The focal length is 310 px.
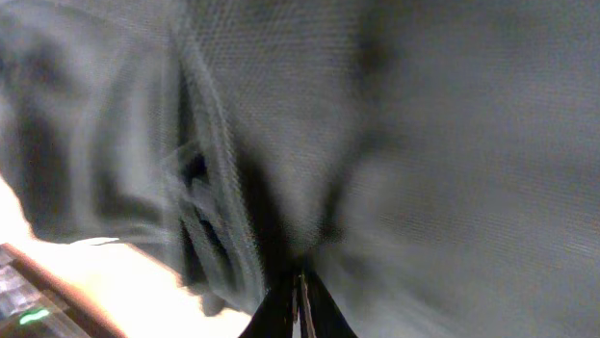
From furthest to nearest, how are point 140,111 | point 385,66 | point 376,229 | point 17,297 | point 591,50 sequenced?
point 17,297, point 140,111, point 376,229, point 385,66, point 591,50

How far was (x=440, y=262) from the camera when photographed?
0.352ft

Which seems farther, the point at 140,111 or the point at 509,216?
the point at 140,111

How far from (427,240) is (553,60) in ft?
0.20

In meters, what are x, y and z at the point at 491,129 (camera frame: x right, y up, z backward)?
(0.052, 0.011, -0.084)

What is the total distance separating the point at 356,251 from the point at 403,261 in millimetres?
17

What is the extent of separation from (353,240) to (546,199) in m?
0.06

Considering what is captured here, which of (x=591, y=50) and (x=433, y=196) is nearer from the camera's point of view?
(x=591, y=50)

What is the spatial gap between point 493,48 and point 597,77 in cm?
2.2

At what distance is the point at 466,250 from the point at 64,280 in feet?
1.42

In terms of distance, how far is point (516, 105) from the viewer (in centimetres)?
7.9

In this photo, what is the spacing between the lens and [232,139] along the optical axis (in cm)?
11.4

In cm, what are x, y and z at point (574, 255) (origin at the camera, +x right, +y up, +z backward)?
(7.6, -2.4, -8.6)

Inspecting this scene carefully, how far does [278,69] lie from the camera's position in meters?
0.10

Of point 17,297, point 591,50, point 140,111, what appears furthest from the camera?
point 17,297

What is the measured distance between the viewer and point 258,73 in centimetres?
10.2

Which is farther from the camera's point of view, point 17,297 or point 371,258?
point 17,297

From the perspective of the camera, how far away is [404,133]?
0.10 m

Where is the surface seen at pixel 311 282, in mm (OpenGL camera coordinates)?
(3, -29, -81)

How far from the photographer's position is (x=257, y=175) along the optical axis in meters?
0.12

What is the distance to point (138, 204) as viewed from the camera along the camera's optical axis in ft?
0.52

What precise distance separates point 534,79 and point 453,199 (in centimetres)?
4.0

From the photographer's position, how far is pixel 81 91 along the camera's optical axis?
15.3 cm
